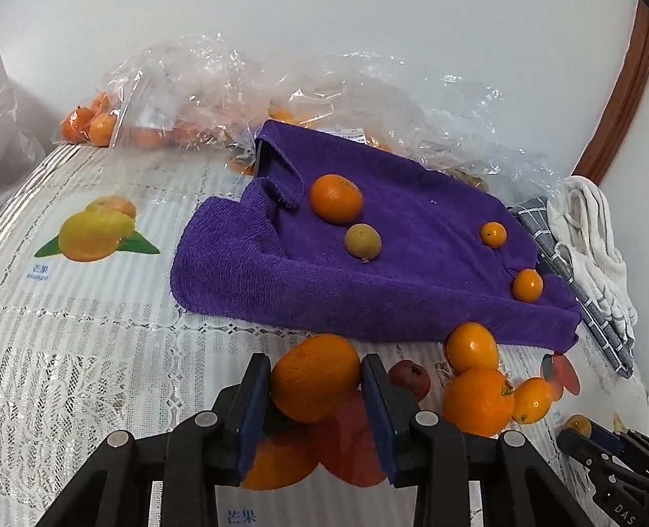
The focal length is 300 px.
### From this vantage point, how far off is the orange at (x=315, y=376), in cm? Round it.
11 centimetres.

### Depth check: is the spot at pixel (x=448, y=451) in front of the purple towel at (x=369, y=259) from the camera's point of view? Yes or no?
Yes.

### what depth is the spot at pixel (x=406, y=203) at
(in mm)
308 millimetres.

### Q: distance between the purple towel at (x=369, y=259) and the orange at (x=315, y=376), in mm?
115 millimetres.

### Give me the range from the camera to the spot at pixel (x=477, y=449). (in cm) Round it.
6 centimetres.

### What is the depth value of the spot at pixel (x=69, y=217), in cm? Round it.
15 centimetres.

